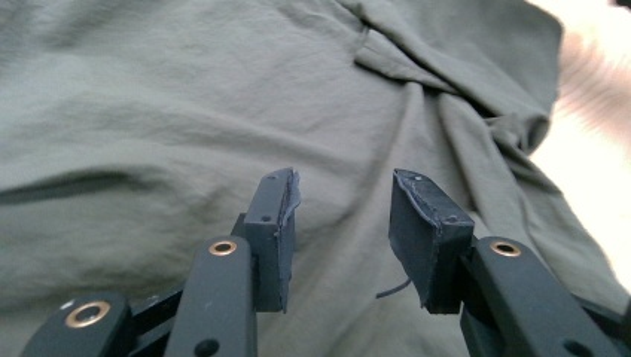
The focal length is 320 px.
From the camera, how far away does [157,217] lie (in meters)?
0.112

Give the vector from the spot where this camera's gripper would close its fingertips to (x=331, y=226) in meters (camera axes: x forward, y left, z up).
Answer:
(0.041, 0.003, -0.017)

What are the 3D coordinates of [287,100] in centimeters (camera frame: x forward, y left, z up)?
(19.3, 1.6, 4.6)

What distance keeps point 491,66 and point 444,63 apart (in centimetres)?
4.3

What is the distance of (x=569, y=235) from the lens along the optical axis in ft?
0.544

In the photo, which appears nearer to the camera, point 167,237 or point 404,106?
point 167,237

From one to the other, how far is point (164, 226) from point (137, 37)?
0.459 feet

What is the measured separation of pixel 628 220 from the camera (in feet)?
0.683

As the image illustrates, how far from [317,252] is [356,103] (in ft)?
0.339

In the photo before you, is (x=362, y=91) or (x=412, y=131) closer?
(x=412, y=131)

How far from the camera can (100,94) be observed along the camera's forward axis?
147mm

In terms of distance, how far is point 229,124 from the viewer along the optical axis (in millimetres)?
167

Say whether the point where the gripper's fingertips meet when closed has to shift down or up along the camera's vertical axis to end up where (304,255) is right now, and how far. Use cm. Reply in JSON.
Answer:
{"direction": "down", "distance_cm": 2.8}

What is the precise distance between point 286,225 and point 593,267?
163 millimetres

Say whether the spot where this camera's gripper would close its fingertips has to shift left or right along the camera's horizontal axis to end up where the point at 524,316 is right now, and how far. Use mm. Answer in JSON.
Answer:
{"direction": "right", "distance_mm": 22}

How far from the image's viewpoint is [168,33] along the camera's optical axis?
200mm

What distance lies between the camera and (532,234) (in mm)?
168

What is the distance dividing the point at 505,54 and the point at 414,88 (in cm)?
11.4

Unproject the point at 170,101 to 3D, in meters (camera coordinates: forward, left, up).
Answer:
(0.169, 0.075, 0.040)

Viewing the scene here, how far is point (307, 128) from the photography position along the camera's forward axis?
0.184 meters

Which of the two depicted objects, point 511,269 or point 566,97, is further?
point 566,97

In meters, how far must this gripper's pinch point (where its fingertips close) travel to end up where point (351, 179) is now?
0.060

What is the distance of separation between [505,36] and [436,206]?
0.274 meters

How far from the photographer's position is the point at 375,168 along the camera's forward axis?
17.9 centimetres

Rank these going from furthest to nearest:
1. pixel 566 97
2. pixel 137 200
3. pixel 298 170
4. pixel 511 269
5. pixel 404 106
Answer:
pixel 566 97
pixel 404 106
pixel 298 170
pixel 137 200
pixel 511 269

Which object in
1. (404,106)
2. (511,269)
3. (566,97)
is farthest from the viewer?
(566,97)

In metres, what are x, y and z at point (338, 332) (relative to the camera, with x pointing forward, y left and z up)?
(0.127, -0.010, -0.061)
